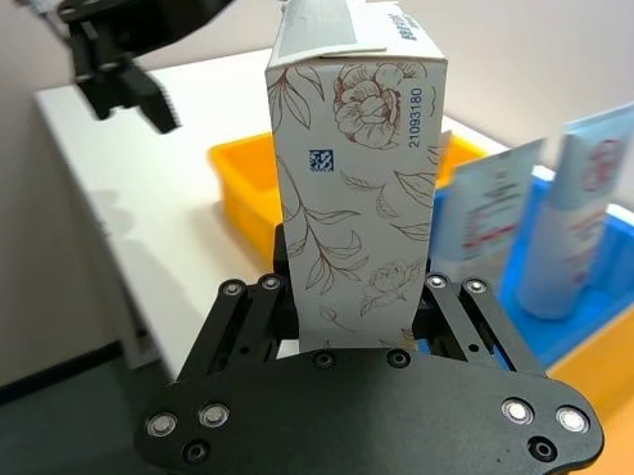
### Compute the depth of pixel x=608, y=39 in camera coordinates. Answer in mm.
497 millimeters

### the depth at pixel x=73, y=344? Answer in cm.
117.0 centimeters

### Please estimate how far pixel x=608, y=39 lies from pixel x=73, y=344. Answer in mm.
1179 millimeters

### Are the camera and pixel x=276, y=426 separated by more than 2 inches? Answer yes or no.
yes

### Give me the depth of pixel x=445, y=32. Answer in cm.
67.4 centimeters

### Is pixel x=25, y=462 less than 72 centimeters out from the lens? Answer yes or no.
no

